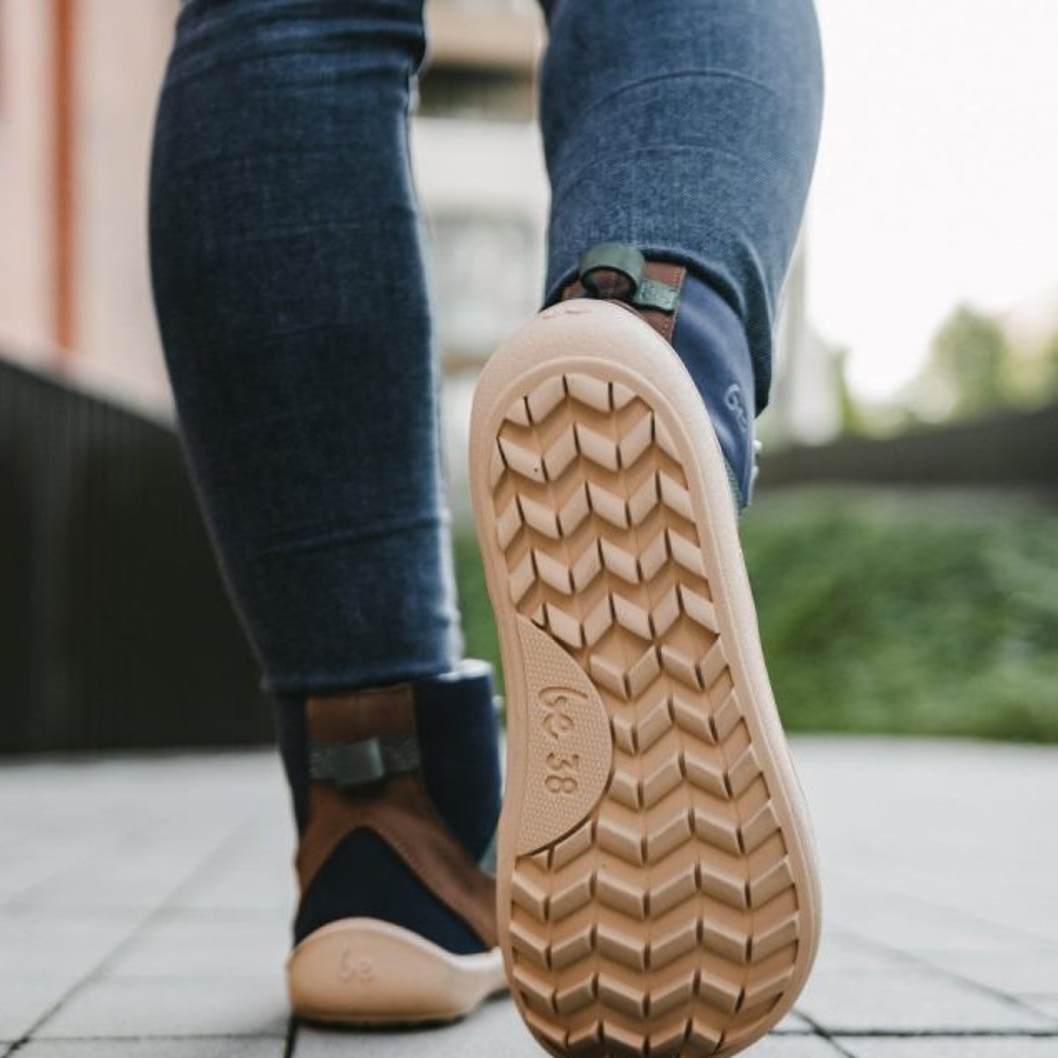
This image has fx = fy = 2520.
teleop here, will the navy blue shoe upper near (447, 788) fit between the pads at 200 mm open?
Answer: Yes
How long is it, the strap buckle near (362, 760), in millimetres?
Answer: 42
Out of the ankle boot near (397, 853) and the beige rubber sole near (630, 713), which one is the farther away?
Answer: ankle boot
